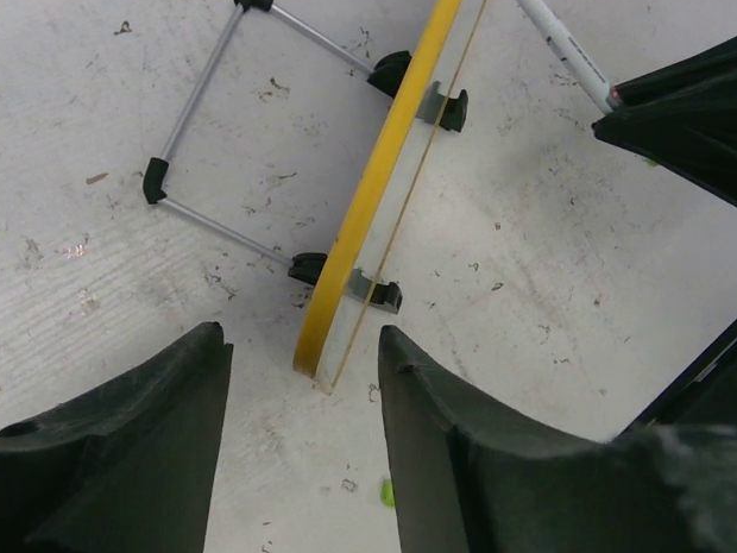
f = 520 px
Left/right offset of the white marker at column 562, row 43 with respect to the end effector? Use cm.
About 11.7 centimeters right, I think.

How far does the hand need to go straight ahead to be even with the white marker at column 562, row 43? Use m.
Something like 0.151 meters.

